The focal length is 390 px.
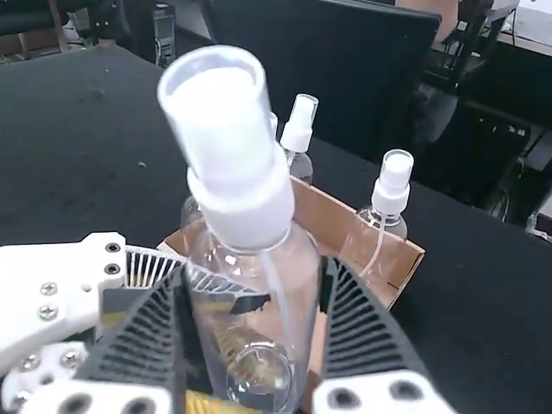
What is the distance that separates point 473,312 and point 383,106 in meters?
0.440

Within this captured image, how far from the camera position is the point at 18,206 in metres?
0.387

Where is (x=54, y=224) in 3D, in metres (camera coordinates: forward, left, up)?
(0.373, 0.217, -0.017)

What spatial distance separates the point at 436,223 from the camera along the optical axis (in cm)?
42.4

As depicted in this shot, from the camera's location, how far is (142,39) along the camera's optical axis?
2042 millimetres

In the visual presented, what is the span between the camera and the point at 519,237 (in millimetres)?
426

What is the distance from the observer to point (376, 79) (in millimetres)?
666

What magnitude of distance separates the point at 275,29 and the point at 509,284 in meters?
0.538

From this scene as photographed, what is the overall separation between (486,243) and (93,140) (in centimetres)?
46.5

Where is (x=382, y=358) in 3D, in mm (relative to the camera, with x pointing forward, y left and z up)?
(87, -22, -34)

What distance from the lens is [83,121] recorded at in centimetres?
50.1

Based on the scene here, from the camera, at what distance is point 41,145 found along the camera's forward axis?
458mm

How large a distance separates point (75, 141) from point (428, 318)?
435 millimetres

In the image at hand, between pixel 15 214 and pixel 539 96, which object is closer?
pixel 15 214

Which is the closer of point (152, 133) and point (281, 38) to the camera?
point (152, 133)

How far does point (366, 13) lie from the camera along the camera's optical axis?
60.9 centimetres

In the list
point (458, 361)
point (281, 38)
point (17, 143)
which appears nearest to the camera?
point (458, 361)
